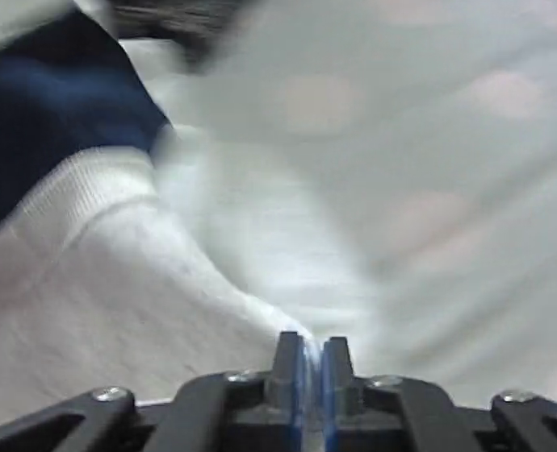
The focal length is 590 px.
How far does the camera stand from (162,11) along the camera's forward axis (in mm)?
485

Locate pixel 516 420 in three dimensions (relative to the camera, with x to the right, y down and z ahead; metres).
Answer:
(0.034, 0.028, 0.078)

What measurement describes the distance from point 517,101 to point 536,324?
9.75 inches

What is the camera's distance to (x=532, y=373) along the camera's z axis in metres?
0.34

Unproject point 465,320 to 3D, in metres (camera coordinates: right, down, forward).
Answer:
(0.118, 0.061, 0.364)

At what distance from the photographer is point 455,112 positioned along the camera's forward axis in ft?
1.64

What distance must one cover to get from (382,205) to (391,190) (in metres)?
0.02

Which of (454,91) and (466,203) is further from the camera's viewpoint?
(454,91)

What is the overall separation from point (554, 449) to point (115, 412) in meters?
0.06

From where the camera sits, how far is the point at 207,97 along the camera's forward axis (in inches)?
18.96

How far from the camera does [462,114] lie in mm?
499

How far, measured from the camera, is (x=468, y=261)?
15.56 inches

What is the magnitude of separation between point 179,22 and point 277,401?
0.45 metres

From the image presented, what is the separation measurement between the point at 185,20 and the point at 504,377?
38.0cm

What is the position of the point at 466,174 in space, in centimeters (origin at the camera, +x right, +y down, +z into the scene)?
(14.6, -4.0, 45.1)

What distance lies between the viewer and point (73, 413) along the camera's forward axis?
0.08 meters

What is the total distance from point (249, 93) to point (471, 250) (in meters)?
0.22

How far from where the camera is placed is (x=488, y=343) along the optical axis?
1.157ft

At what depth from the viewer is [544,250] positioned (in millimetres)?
406
